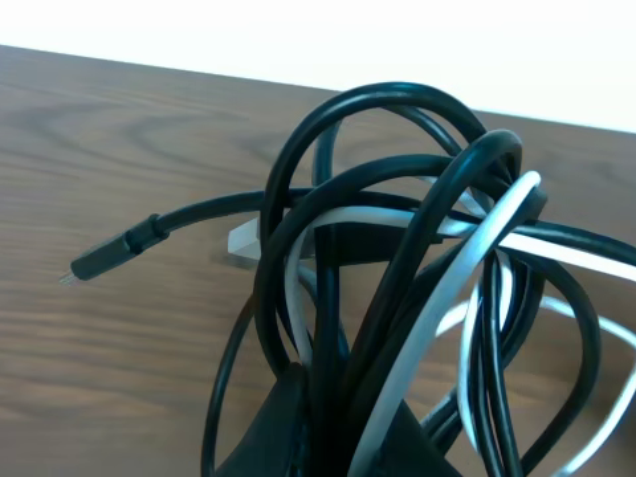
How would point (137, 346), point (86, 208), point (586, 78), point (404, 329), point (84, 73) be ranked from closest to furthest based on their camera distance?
point (404, 329) → point (137, 346) → point (86, 208) → point (84, 73) → point (586, 78)

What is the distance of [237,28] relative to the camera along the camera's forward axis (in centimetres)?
42.9

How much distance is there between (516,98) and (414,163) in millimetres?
491

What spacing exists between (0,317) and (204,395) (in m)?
0.15

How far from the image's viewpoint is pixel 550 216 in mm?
452

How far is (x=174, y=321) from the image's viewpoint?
32.0 centimetres

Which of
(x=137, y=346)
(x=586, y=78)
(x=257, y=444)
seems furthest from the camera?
(x=586, y=78)

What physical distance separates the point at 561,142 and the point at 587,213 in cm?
11.0

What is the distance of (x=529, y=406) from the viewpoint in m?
0.33

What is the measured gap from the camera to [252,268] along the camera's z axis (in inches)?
13.96

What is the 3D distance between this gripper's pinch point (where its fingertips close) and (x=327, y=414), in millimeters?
11

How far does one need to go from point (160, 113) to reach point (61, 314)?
21.4 centimetres

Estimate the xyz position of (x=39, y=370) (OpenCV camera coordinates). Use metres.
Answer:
(-0.182, 0.086, 0.287)

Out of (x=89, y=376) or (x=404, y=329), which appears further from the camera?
(x=89, y=376)

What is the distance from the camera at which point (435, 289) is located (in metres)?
0.08

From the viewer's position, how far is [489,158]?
86mm

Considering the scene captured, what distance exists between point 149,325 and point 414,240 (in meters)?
0.28

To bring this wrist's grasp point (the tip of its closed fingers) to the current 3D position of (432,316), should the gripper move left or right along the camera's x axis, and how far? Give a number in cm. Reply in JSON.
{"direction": "right", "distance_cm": 1.8}

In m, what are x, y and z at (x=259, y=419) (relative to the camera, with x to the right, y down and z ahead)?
(-0.009, 0.029, 0.069)

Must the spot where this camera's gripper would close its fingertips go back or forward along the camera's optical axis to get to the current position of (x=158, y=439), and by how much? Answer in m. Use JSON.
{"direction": "forward", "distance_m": 0.182}

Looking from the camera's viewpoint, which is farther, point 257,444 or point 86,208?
point 86,208

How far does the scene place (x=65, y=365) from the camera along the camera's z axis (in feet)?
0.95

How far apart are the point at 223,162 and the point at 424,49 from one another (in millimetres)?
244

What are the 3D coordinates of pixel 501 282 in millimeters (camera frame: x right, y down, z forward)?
(47, 11, 108)

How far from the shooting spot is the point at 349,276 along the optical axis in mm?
363

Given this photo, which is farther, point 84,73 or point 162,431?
point 84,73

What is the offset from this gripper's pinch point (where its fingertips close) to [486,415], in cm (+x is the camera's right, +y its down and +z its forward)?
(4.2, 1.4, 1.8)
